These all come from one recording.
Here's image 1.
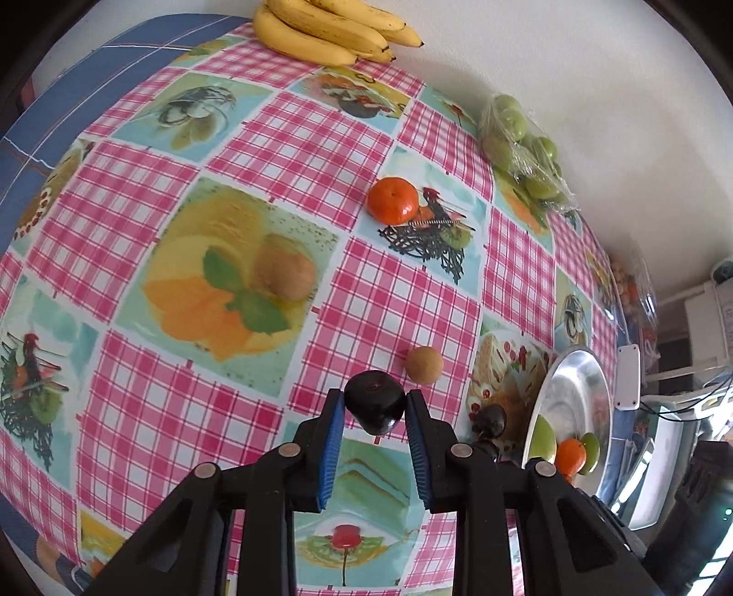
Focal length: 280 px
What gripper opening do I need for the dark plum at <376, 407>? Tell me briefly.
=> About 2.9 cm across.
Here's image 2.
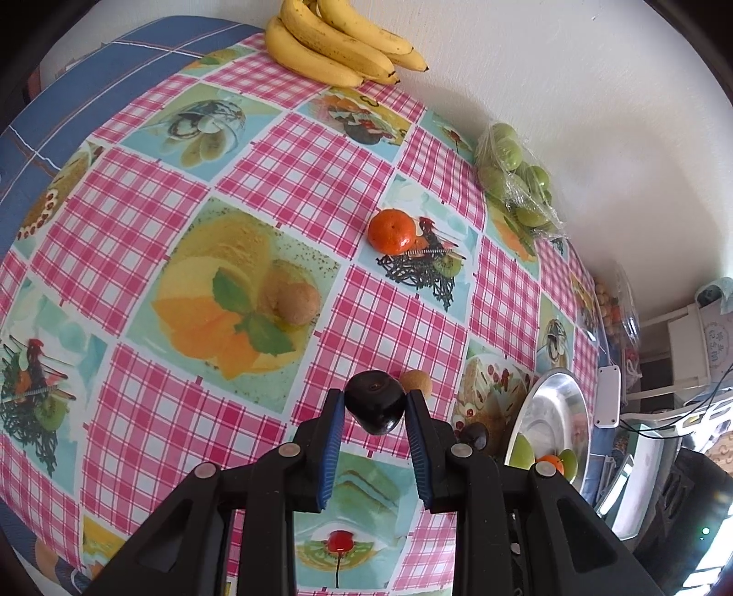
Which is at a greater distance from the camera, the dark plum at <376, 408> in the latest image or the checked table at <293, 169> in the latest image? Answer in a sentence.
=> The checked table, it's more distant.
